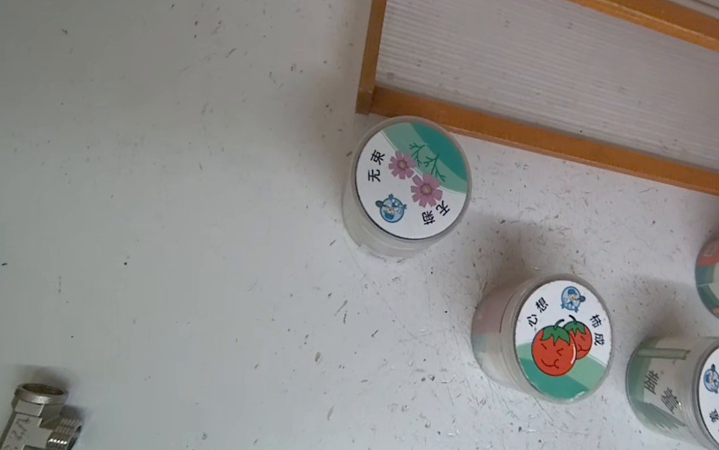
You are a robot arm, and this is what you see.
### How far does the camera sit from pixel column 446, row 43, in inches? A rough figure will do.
The camera is 17 in from pixel column 446, row 43.

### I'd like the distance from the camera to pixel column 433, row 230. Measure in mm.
About 316 mm from the camera.

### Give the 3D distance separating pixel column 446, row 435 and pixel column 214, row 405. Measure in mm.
Close to 170 mm.

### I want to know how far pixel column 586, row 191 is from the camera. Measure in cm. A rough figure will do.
42 cm, roughly.

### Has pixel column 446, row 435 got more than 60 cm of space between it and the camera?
No.

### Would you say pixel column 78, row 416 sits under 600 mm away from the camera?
Yes.

